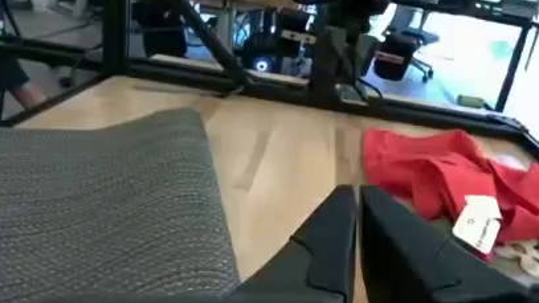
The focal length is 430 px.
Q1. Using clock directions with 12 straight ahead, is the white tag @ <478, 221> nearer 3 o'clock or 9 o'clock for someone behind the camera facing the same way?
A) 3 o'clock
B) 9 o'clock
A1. A

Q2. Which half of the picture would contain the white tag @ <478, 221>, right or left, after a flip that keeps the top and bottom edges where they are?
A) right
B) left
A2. B

